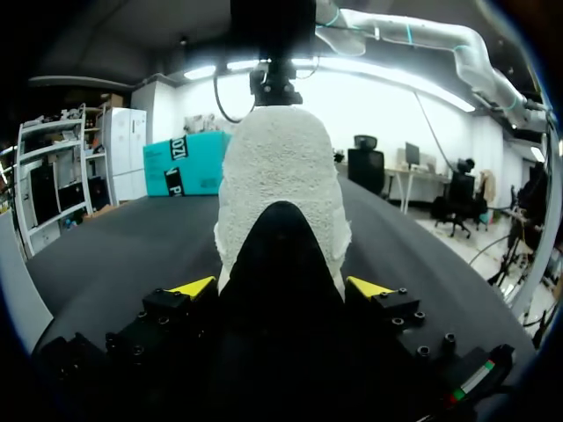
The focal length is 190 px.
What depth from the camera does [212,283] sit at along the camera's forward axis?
0.279ft

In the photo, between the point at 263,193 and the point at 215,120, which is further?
the point at 215,120

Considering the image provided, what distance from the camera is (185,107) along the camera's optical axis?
291.1cm

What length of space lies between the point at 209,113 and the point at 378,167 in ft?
9.948

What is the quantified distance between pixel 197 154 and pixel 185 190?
10.3cm

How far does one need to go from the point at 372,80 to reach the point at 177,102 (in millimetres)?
3862

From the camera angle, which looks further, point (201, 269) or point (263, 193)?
point (201, 269)

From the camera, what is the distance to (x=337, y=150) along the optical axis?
103.17 inches

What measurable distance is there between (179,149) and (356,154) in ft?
6.232

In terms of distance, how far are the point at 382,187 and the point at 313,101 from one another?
6.345 feet

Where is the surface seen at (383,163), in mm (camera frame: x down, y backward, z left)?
(-579, -1763, -1117)

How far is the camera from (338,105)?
2691 millimetres

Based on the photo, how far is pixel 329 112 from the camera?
8.998 feet

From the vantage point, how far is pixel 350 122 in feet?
9.047

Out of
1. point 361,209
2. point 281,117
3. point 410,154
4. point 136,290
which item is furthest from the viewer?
point 410,154

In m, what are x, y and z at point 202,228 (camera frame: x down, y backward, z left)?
(0.017, -0.246, 0.112)

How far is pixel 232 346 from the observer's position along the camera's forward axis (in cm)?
6.9

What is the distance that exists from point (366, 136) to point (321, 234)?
2.082m

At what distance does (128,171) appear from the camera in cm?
220.4

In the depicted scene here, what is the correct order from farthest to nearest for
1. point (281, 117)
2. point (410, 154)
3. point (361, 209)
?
1. point (410, 154)
2. point (361, 209)
3. point (281, 117)

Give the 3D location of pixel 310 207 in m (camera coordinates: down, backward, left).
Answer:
(-0.004, -0.076, -0.012)

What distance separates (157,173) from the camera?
43.3 centimetres

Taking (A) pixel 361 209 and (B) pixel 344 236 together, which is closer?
(B) pixel 344 236
